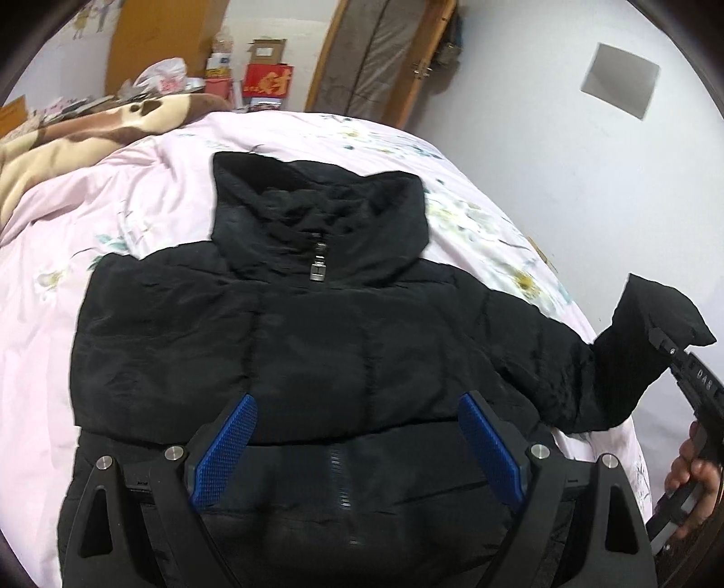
- How far is the spot at pixel (x=451, y=106) from me, looking through this camera?
- Roughly 162.8 cm.
- What's the camera's distance to the spot at pixel (x=525, y=407)?
- Roughly 24.9 cm.
- Which sits in front relative to the camera, the spot at pixel (x=225, y=298) or the spot at pixel (x=266, y=490)?
- The spot at pixel (x=266, y=490).
- The spot at pixel (x=154, y=310) is how far from the camera?
- Roughly 19.1 cm.
- What's the depth of the spot at pixel (x=366, y=431) in this frame?
- Roughly 21.1 cm.
- Is distance camera to the spot at pixel (x=296, y=318) smaller than 50 cm?
- Yes.
- How far off is the spot at pixel (x=451, y=106) from the spot at pixel (x=154, y=310)?
- Roughly 233.3 cm.
